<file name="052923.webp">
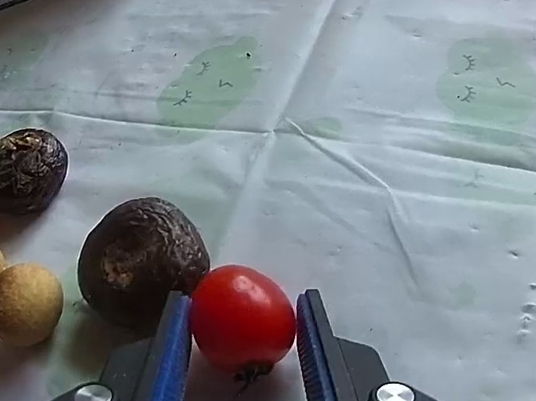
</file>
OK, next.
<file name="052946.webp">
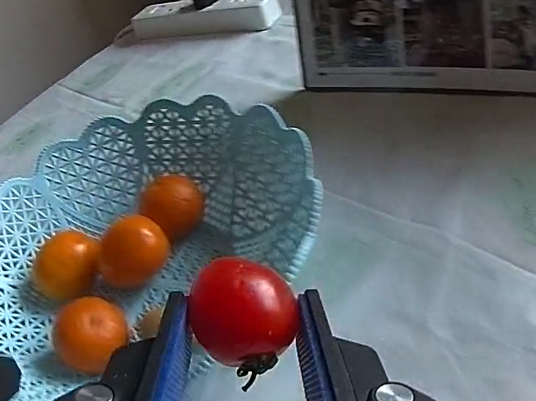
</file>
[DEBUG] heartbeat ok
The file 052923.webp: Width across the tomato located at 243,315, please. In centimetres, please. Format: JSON {"answer_cm": 2.8}
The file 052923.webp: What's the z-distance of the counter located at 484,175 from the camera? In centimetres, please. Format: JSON {"answer_cm": 15.1}
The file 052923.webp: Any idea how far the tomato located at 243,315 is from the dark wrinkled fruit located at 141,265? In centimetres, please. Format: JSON {"answer_cm": 3.7}
